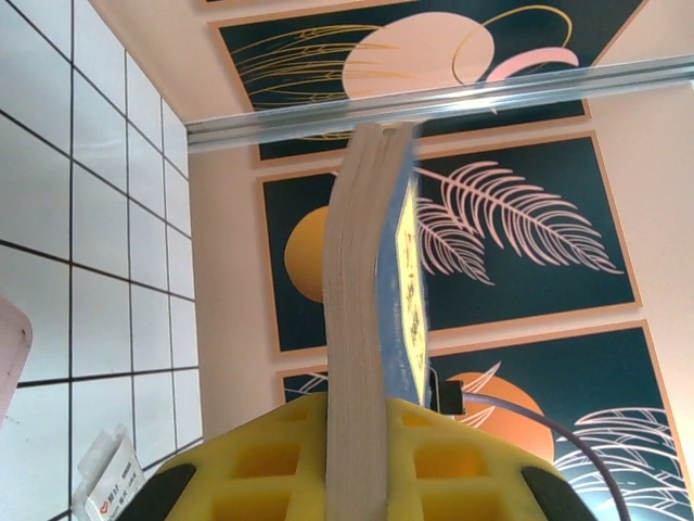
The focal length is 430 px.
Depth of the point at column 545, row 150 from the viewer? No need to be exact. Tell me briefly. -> Looks like 78 centimetres.
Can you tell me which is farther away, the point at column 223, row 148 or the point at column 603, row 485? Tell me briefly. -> The point at column 223, row 148 is the more distant one.
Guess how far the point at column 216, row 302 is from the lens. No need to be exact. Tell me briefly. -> Depth: 74 centimetres.
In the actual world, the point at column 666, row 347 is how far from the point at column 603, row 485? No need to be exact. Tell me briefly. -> ~25 centimetres
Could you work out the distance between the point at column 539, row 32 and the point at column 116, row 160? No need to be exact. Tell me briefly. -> Close to 63 centimetres.
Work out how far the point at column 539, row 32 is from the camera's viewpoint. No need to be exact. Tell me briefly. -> 66 centimetres or so.
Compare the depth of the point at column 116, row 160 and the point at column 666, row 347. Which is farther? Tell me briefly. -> The point at column 666, row 347, by depth.
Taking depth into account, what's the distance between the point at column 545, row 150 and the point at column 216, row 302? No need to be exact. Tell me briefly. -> Best guess: 65 centimetres.
